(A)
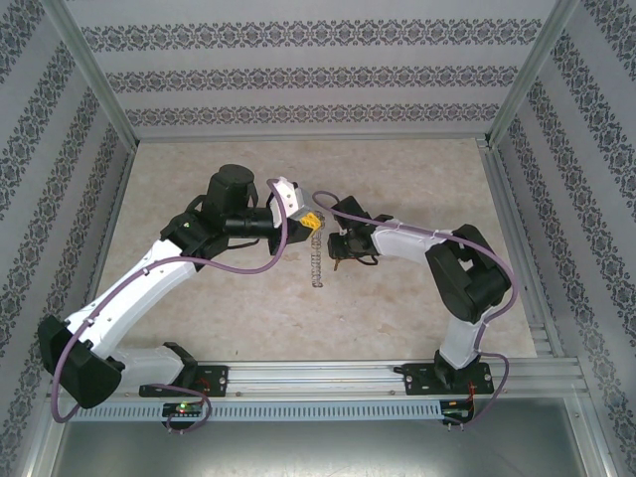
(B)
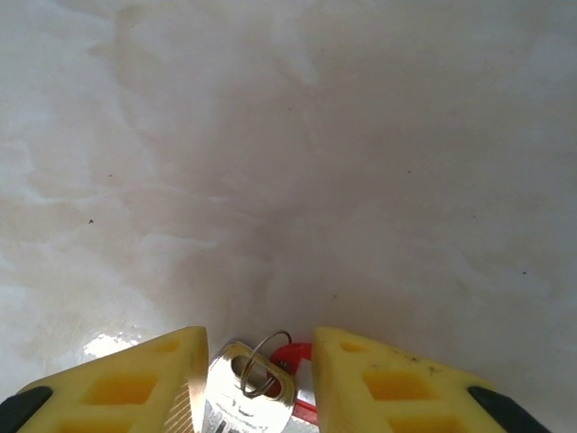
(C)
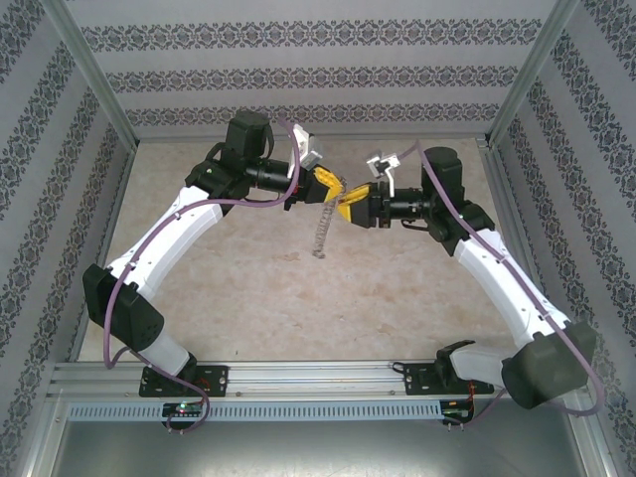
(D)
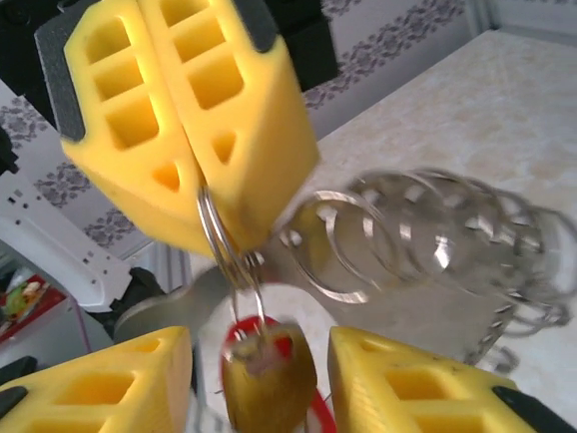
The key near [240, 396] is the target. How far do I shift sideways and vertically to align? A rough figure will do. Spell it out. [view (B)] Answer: five millimetres to the left; twenty-three millimetres down
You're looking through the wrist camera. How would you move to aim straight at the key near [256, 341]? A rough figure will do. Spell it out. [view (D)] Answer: one millimetre to the left; six millimetres up
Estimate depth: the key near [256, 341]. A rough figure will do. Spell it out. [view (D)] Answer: eighty-seven millimetres
